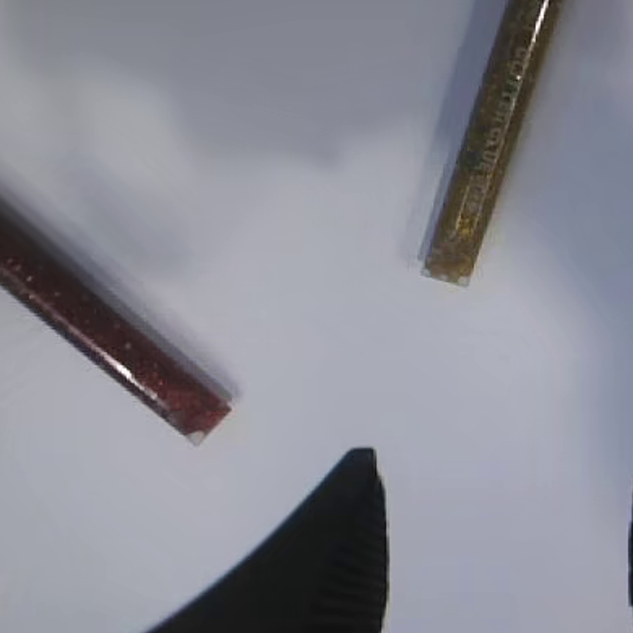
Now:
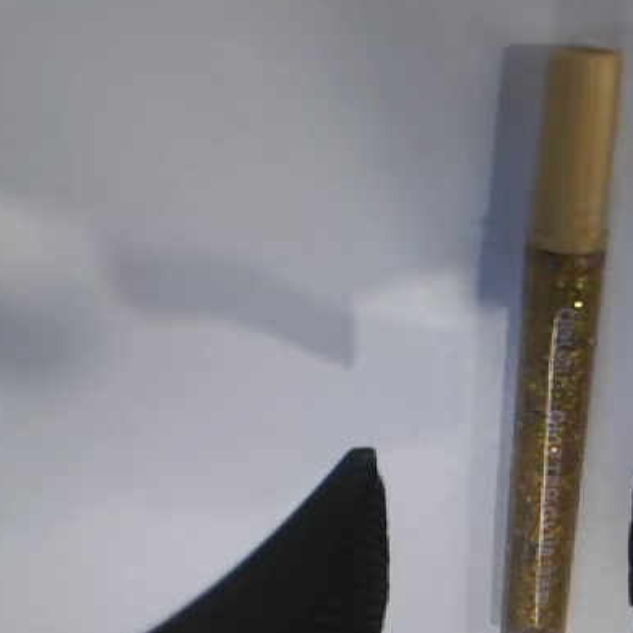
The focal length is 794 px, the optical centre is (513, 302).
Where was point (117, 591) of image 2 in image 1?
[127, 153]
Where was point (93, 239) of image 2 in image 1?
out of view
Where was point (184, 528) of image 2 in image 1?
[202, 107]
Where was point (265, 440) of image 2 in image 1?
[290, 46]
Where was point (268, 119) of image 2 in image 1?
out of view
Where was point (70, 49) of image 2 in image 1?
out of view
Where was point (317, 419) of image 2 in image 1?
[335, 39]
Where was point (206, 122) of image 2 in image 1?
out of view
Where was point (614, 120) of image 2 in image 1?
out of view
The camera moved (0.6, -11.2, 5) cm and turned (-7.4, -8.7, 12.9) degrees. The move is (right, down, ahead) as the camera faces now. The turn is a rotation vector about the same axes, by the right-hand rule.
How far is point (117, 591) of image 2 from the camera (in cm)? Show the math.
In image 1: (127, 153)
Lens distortion: small
Corrected for the turn = (127, 153) rotated by (7.4, 8.7, -12.9) degrees = (225, 132)
Parallax in y = 132 - 591 = -459 px
Pixels from centre = 132 - 302 = -170 px
Depth = (focal length · move down - pixels from centre · move ahead) / parallax = (794 · (-11.2) - (-170) · 5) / (-459) = (-8892.8 - (-850)) / (-459) = -8042.8 / (-459) = 17.5 cm
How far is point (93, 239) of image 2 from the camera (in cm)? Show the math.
In image 1: out of view, so can't triangulate
Depth ≈ 14.2 cm
